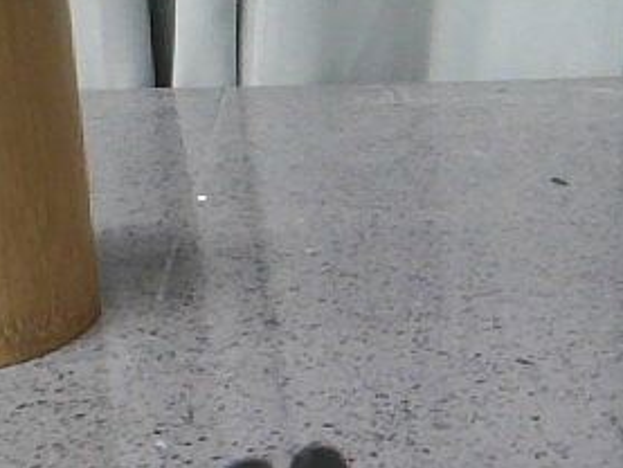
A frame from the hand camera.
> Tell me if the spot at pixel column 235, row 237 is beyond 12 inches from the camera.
yep
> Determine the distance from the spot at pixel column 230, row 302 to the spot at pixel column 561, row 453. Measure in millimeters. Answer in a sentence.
Between the spot at pixel column 230, row 302 and the spot at pixel column 561, row 453, the distance is 137 millimeters.
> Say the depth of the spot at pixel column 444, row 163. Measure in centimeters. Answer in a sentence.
The camera is separated from the spot at pixel column 444, row 163 by 53.8 centimeters.
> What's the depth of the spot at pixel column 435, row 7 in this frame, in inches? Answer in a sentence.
The distance from the camera to the spot at pixel column 435, row 7 is 28.1 inches.
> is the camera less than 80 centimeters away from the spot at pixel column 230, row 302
yep
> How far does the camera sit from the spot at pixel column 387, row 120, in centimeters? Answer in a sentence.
Measured from the camera, the spot at pixel column 387, row 120 is 60.6 centimeters away.
